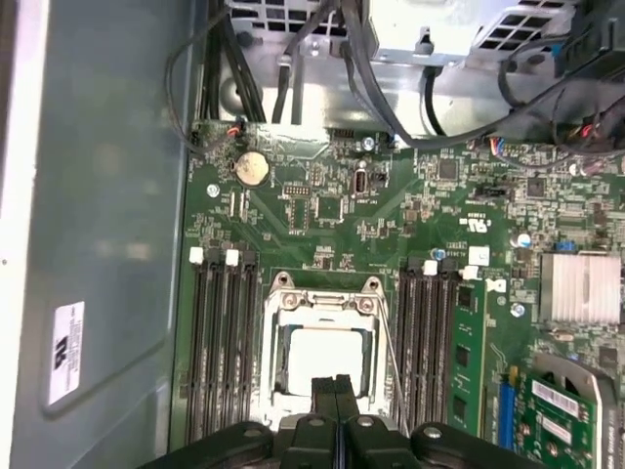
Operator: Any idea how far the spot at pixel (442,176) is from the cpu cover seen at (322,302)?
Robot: 4.3 in.
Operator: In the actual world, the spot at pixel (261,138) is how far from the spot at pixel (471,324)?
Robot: 6.5 in.
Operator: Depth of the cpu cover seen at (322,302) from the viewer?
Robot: 9.1 in.
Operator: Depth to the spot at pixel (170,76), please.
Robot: 7.8 in.
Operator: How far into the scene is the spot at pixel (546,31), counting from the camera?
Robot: 9.1 in.
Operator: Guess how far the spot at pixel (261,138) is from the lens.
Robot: 9.5 in.
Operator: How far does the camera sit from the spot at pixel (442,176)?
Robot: 9.6 in.
